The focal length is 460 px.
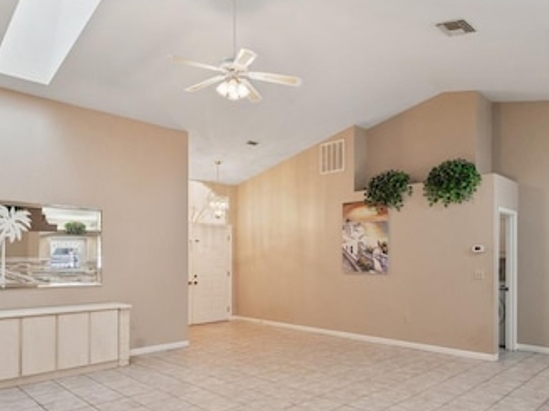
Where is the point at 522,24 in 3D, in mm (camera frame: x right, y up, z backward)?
(2400, 1721, -4561)

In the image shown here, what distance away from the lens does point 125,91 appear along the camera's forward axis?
6054 millimetres

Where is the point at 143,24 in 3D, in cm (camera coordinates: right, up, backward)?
(-124, 171, -471)

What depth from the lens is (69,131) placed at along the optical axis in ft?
20.4

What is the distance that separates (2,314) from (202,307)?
5.00 metres

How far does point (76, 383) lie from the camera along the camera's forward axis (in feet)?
17.0

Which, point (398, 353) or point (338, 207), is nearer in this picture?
point (398, 353)

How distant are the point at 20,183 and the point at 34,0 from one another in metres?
2.09

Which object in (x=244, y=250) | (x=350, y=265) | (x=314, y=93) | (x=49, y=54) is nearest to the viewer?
(x=49, y=54)

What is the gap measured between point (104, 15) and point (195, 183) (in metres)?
5.47

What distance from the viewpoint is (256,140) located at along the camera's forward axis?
817cm

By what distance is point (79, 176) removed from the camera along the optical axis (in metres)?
6.26

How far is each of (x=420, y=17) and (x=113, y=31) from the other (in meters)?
3.00

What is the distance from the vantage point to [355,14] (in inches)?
185

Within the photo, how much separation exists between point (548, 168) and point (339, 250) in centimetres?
346

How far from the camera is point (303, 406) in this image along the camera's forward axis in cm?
425

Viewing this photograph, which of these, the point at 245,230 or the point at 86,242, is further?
the point at 245,230

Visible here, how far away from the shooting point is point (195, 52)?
5268 millimetres

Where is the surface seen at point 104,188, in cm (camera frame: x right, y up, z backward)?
(-229, 20, -648)

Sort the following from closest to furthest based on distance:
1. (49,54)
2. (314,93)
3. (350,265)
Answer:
(49,54) → (314,93) → (350,265)

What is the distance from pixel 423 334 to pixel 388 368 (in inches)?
55.2

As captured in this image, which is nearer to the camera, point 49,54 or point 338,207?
point 49,54

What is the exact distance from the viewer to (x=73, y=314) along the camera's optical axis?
5.51 meters
